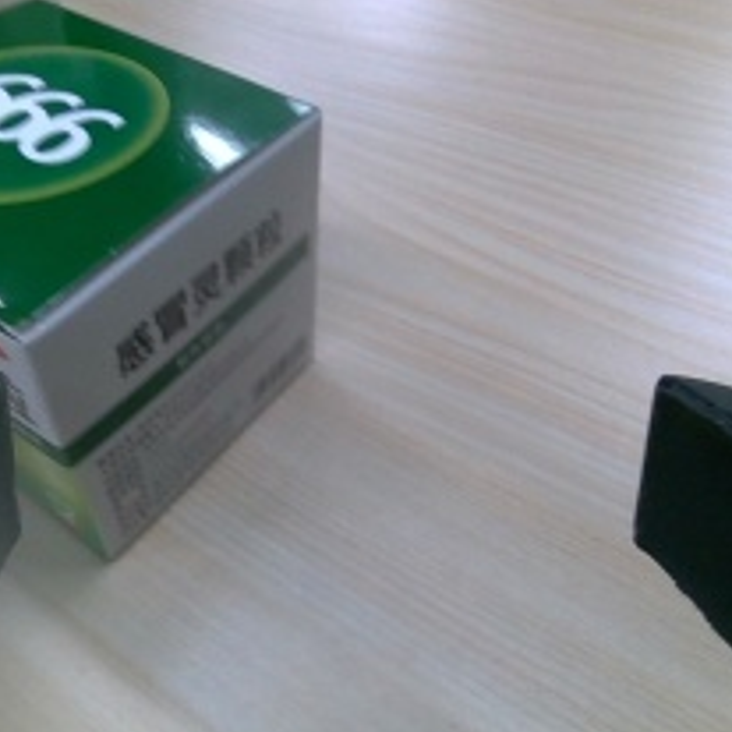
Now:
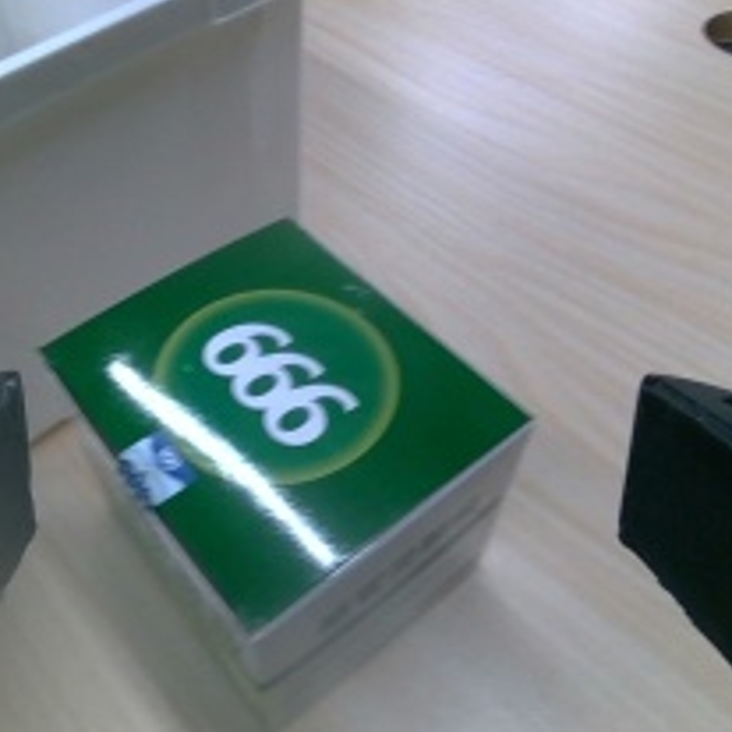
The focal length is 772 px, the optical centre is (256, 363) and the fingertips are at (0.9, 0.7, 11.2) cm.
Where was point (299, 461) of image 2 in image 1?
[61, 174]
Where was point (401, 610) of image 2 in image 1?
[229, 385]
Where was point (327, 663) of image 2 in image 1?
[148, 439]
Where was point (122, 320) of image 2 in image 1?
out of view
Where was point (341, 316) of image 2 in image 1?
[101, 59]
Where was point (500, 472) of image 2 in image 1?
[296, 176]
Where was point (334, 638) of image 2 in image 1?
[146, 393]
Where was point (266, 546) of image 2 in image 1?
[29, 248]
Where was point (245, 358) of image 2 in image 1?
out of view
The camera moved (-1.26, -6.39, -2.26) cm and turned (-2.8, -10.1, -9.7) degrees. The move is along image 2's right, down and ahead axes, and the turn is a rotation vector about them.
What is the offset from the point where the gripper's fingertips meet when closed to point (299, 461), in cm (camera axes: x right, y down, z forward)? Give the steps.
Match in image 1: (61, 174)
Lens distortion: small
With the camera's turn undone = (61, 174) rotated by (2.8, 10.1, 9.7) degrees = (236, 120)
Parallax in y = 120 − 461 = -341 px
Pixels from centre = 120 − 363 = -243 px
Depth = (focal length × move down − pixels from centre × move ahead) / parallax = (772 × (-6.39) − (-243) × (-2.26)) / (-341) = (-4933.08 − 549.18) / (-341) = -5482.26 / (-341) = 16.1 cm
Right of the camera = (x − centre x) × depth / focal length = (299 − 256) × 16.1 / 772 = 0.9 cm
Down from the camera = (y − centre y) × depth / focal length = (461 − 363) × 16.1 / 772 = 2.0 cm
Offset = (right, down, depth) − fingertips = (0.9, 2.0, 16.1) − (0.9, 0.7, 11.2) = (0.0, 1.3, 4.9) cm
Between the fingers? no
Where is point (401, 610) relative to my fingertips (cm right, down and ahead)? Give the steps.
Match in image 1: (229, 385)
Lens distortion: small
With the camera's turn undone = (229, 385) rotated by (2.8, 10.1, 9.7) degrees = (365, 354)
Parallax in y = 354 − 610 = -256 px
Pixels from centre = 354 − 363 = -9 px
Depth = (focal length × move down − pixels from centre × move ahead) / parallax = (772 × (-6.39) − (-9) × (-2.26)) / (-256) = (-4933.08 − 20.34) / (-256) = -4953.42 / (-256) = 19.3 cm
Right of the camera = (x − centre x) × depth / focal length = (401 − 256) × 19.3 / 772 = 3.6 cm
Down from the camera = (y − centre y) × depth / focal length = (610 − 363) × 19.3 / 772 = 6.2 cm
Offset = (right, down, depth) − fingertips = (3.6, 6.2, 19.3) − (0.9, 0.7, 11.2) = (2.7, 5.5, 8.1) cm
Between the fingers? no
